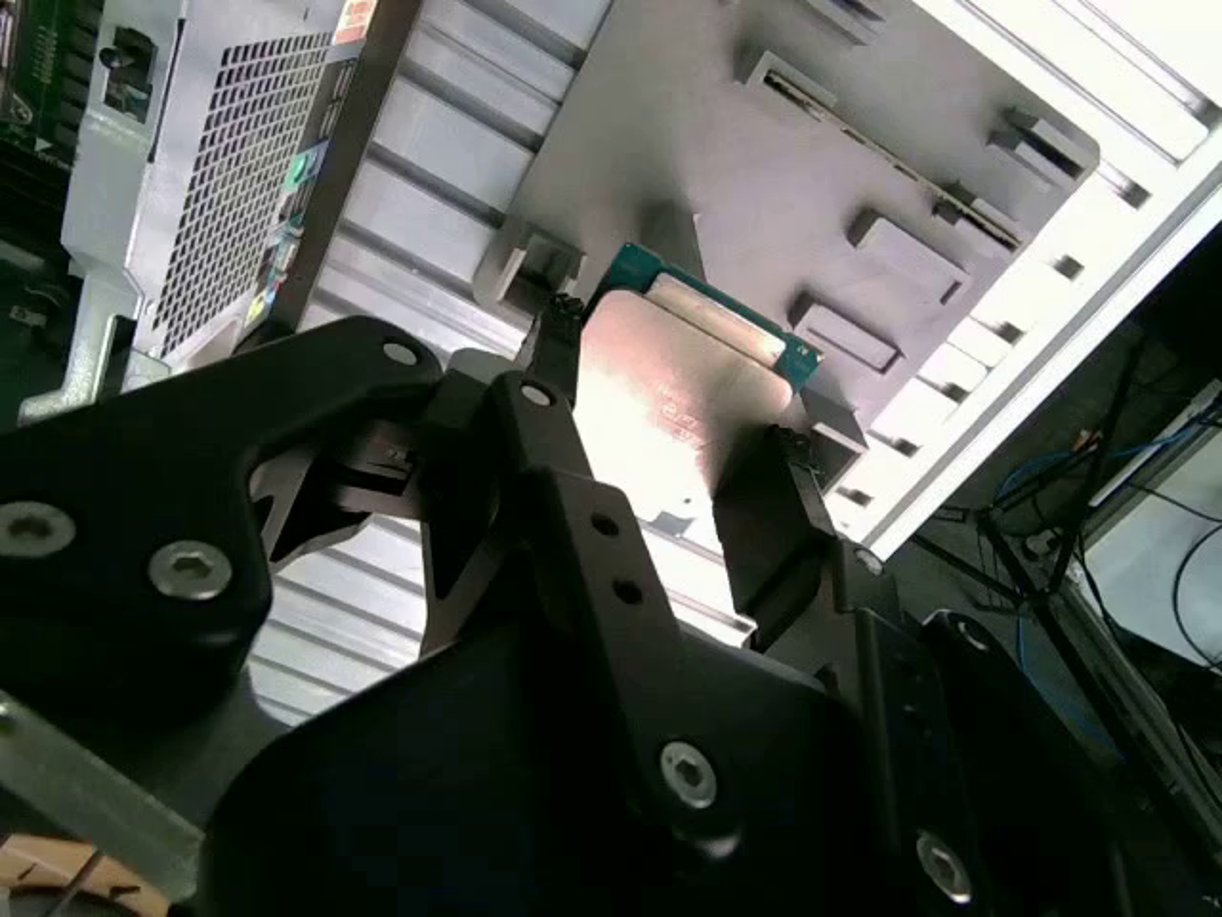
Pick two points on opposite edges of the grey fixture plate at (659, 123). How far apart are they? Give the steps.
Physical span ≈ 21.5 cm
Opposite edges: (583, 67), (995, 278)
Apparent span = √((995 - 583)² + (278 - 67)²) = 463 px
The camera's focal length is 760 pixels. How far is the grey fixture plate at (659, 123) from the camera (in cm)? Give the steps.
Distance = focal length × physical span / apparent span = 760 × 21.5 / 463 = 35.3 cm
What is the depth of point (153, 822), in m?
0.06
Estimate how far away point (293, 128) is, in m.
0.28
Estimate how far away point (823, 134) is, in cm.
33.0
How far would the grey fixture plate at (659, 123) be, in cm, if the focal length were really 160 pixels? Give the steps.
Distance = focal length × physical span / apparent span = 160 × 21.5 / 463 = 7.4 cm
